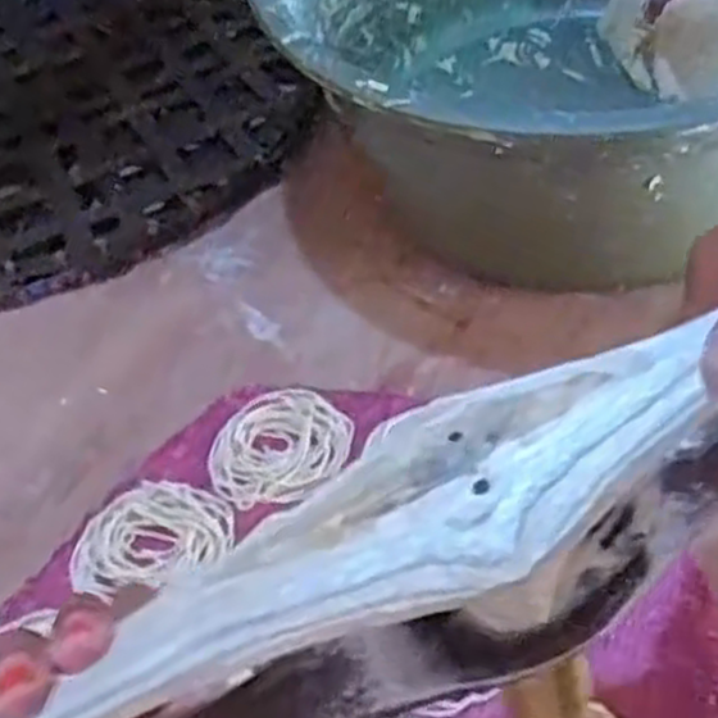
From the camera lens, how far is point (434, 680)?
324 mm

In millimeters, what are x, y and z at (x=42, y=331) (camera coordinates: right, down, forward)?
(-191, -20, 665)

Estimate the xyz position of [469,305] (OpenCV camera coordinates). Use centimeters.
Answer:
(7.2, -3.4, 63.4)

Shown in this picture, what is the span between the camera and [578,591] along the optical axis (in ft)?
1.080

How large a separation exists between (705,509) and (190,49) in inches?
25.42

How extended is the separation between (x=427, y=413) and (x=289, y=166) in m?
0.454

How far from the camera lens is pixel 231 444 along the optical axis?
1.902 ft

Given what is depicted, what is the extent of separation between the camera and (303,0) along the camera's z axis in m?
0.666

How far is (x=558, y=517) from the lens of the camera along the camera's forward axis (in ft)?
0.931

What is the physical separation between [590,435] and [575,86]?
1.729 feet

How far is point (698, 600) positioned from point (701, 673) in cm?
3.5

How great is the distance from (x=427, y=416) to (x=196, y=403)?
1.071 ft

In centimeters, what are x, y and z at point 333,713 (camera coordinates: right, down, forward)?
(-0.5, 10.7, 32.5)

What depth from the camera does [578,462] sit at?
0.288 m

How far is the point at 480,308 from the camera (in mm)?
631

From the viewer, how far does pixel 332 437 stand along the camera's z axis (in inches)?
22.61

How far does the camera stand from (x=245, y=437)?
58.3 cm
